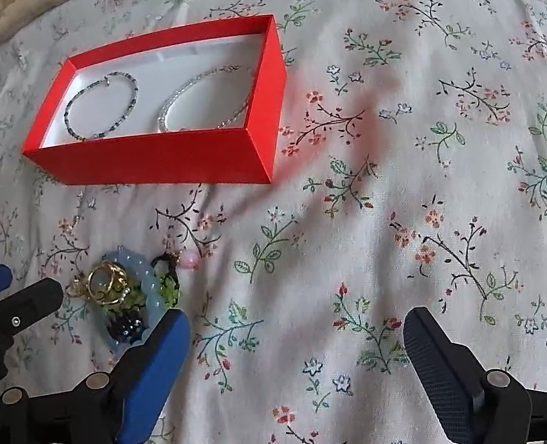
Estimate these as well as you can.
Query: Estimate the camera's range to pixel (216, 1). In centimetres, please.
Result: Pixel (216, 1) lies at roughly 27.1 cm from the camera.
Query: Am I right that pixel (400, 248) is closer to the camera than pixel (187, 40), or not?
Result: Yes
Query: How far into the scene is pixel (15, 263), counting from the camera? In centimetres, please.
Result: Pixel (15, 263) sits 23.1 cm from the camera.
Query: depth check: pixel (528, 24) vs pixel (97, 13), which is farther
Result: Ranking pixel (528, 24) and pixel (97, 13) by depth, the farther comes out as pixel (97, 13).
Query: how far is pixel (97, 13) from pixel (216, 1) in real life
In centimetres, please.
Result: Measured in 3D, the distance from pixel (216, 1) to pixel (97, 13) is 20.1 cm.
